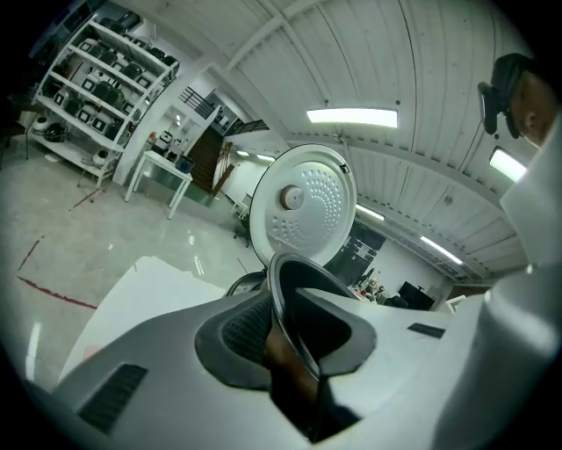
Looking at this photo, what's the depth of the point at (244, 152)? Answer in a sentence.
The point at (244, 152) has a depth from the camera of 4475 mm.

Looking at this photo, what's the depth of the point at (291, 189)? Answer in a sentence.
The point at (291, 189) has a depth from the camera of 213 mm.

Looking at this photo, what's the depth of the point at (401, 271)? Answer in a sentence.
The point at (401, 271) has a depth from the camera of 3309 mm.

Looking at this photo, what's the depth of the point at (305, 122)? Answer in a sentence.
The point at (305, 122) has a depth from the camera of 2274 mm.

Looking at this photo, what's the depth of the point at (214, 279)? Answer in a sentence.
The point at (214, 279) has a depth from the camera of 1399 mm.

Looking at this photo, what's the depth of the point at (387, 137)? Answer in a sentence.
The point at (387, 137) has a depth from the camera of 1414 mm.

